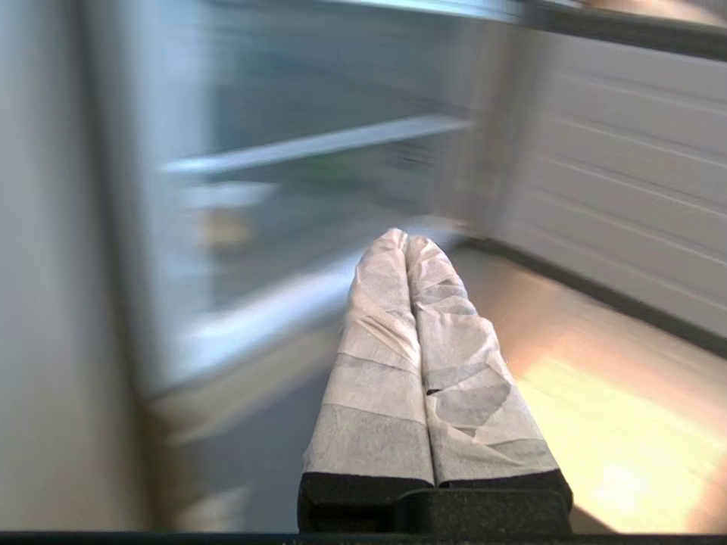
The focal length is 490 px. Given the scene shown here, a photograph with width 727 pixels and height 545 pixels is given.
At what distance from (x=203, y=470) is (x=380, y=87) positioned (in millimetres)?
482

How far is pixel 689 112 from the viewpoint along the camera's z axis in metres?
0.569

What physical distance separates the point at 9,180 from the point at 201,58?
0.174 metres

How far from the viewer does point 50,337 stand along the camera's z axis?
385 millimetres

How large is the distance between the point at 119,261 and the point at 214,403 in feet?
0.564

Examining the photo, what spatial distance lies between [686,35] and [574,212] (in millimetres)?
234

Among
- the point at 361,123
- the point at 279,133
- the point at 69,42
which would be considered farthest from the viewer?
the point at 361,123

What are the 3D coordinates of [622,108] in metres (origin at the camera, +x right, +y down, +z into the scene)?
(0.315, -0.200, 0.602)

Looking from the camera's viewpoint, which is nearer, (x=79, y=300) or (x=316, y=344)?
(x=79, y=300)

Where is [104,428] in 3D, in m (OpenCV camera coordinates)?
(-0.242, 0.145, 0.455)

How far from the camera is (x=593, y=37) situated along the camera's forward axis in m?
0.591

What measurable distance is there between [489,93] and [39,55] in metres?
0.541

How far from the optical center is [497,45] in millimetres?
655

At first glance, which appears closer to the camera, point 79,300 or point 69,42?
point 69,42

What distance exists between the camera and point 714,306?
2.086 ft

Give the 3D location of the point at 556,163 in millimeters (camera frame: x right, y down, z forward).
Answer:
(260, -148, 668)

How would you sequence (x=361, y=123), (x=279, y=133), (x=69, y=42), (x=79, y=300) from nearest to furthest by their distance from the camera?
(x=69, y=42)
(x=79, y=300)
(x=279, y=133)
(x=361, y=123)

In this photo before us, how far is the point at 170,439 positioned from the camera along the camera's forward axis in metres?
0.457

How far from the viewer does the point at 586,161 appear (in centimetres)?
64.6

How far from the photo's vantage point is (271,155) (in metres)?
0.515

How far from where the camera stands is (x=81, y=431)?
437 mm

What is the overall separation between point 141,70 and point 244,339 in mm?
286

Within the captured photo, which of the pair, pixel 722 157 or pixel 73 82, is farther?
pixel 722 157
